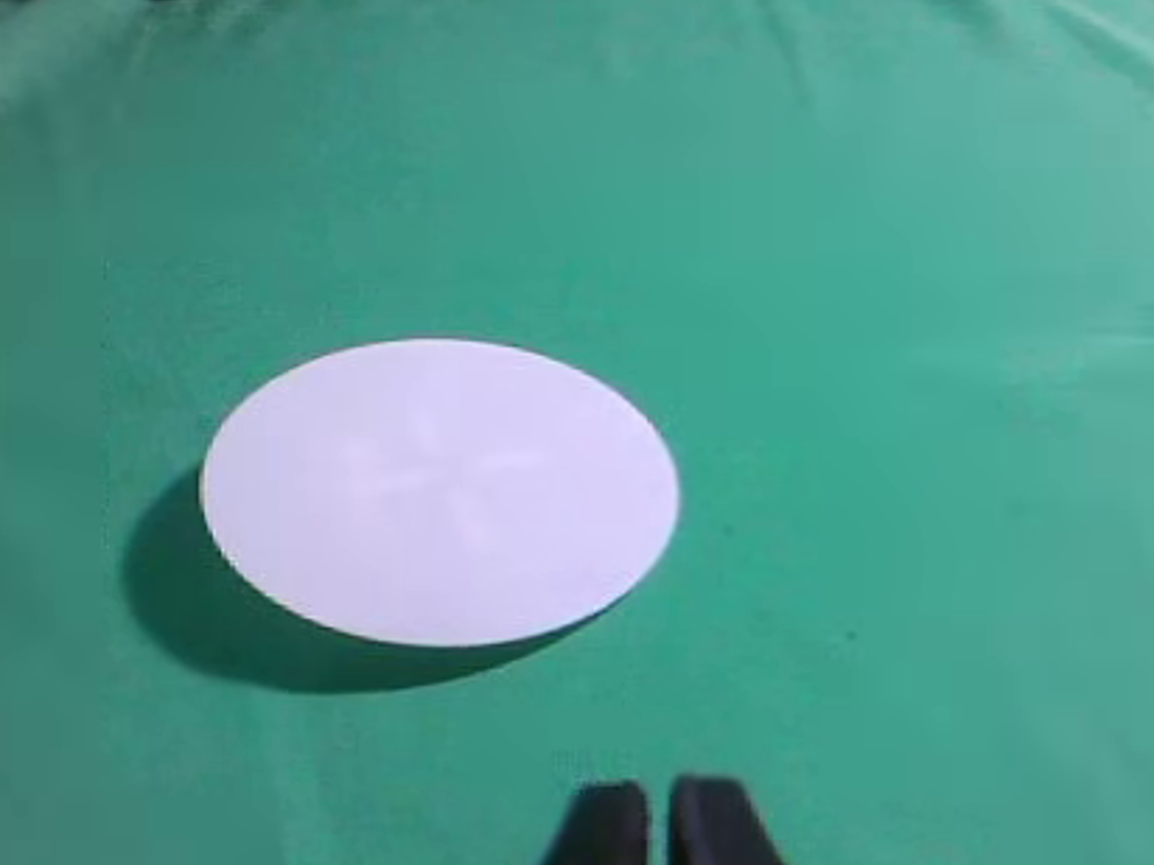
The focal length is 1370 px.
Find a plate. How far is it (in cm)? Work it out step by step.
Position in the image: (438, 494)
Endpoints: (200, 492), (679, 492)
Apparent size = 679 - 200 = 479 px
True size ≈ 11.8 cm
Distance = focal length * true size / apparent size = 1370 * 11.8 / 479 = 33.7 cm
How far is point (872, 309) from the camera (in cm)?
41.8
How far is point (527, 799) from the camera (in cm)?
28.0
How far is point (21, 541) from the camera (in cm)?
34.6
